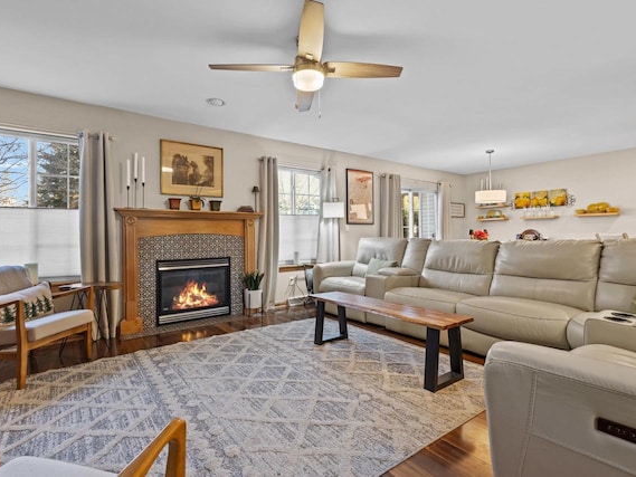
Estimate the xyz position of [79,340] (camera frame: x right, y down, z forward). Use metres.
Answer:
(-2.47, 1.06, 3.50)

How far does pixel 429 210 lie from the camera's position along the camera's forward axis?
746cm

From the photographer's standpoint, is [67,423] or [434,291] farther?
[434,291]

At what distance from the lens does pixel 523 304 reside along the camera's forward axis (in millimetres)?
2819

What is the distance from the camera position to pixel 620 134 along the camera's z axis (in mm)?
4753

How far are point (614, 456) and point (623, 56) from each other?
3186 mm

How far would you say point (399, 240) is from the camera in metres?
4.69

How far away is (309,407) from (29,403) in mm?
1800

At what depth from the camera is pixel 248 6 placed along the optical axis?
209 centimetres

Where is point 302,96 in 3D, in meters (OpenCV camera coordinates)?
(-0.12, -1.14, 2.67)

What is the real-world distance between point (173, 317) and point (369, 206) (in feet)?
12.3

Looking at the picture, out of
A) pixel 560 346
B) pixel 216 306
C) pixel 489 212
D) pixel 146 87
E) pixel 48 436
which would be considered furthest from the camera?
pixel 489 212

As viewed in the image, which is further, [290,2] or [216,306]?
[216,306]

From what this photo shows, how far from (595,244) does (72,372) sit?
180 inches

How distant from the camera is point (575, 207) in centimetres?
619

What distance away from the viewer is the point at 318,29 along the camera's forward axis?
2.03m

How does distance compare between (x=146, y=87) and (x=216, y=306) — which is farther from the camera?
(x=216, y=306)

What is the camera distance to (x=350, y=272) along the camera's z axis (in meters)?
5.06

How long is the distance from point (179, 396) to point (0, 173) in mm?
2963

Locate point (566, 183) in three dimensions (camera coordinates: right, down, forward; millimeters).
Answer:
(4720, -1041, 6271)

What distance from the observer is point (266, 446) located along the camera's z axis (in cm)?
172

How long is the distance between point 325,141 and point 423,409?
4033mm

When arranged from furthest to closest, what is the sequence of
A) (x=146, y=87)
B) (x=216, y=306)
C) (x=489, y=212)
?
(x=489, y=212) → (x=216, y=306) → (x=146, y=87)
